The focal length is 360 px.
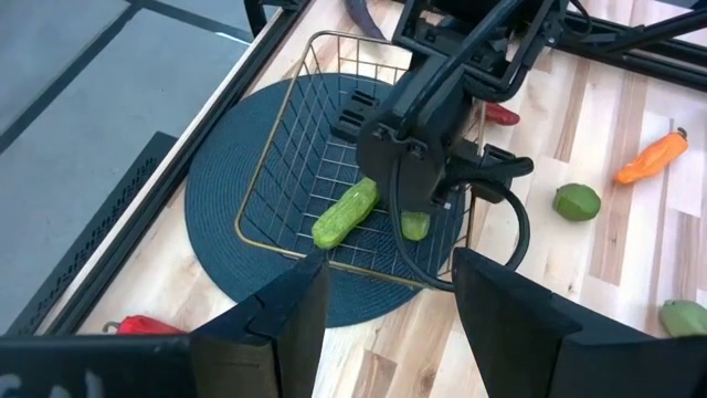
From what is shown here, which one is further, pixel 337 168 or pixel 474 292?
pixel 337 168

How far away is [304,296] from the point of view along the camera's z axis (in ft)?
0.247

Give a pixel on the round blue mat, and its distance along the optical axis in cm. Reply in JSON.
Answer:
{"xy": [220, 199], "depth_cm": 48.3}

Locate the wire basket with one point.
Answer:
[270,155]

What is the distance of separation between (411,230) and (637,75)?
48.6cm

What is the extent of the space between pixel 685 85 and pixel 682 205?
0.732 feet

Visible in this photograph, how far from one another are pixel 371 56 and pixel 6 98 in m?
1.909

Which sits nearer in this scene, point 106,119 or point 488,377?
point 488,377

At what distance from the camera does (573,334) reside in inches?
2.26

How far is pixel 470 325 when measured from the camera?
92 mm

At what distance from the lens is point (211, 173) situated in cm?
49.9

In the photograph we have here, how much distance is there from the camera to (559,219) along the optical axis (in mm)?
478

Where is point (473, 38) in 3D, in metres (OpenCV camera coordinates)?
(0.065, -0.091, 0.197)

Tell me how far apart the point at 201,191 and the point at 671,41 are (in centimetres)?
78.1

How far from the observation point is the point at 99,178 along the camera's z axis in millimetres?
1436

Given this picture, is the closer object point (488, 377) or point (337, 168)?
point (488, 377)

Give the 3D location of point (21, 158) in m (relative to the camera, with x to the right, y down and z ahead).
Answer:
(-1.398, -0.185, 1.476)

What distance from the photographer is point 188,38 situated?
5.732ft

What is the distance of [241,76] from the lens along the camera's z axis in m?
0.561
